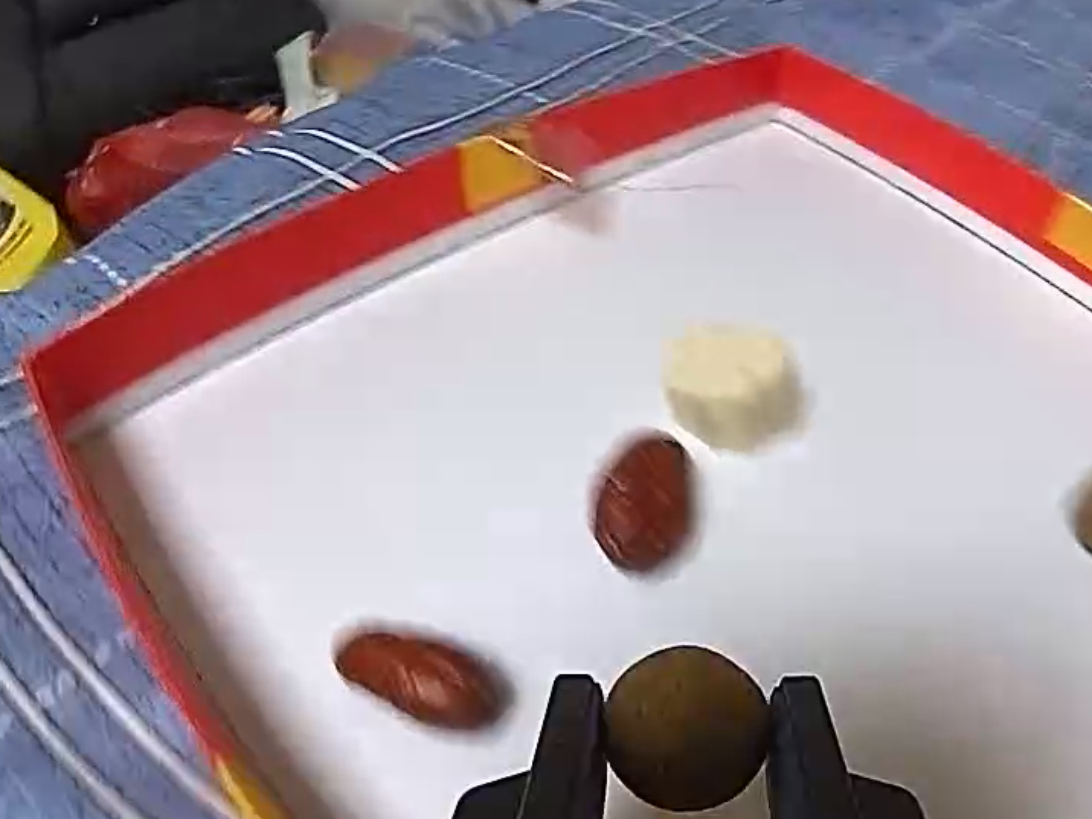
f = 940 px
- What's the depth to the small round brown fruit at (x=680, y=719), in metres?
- 0.110 m
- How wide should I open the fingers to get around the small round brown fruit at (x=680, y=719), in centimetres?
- 2.0 cm
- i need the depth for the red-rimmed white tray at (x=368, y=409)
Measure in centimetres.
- 20.6 cm
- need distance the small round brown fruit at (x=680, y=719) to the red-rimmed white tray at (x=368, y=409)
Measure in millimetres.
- 126 mm
